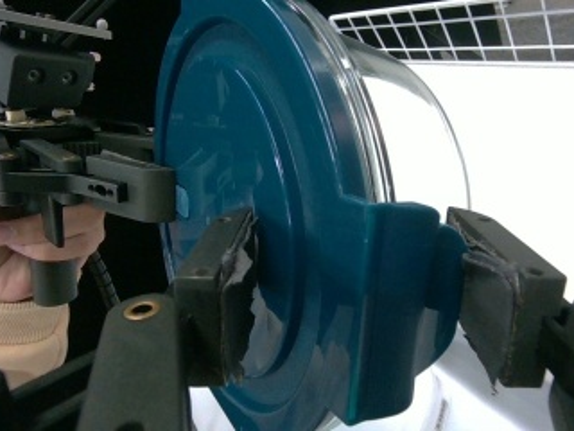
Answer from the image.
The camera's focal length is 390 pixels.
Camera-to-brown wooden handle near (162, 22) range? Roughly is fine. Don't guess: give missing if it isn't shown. missing
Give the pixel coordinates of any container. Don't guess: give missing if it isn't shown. (252, 135)
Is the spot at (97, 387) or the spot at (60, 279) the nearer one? The spot at (97, 387).
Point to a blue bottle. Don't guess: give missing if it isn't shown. missing
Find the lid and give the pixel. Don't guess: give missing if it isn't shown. (259, 178)
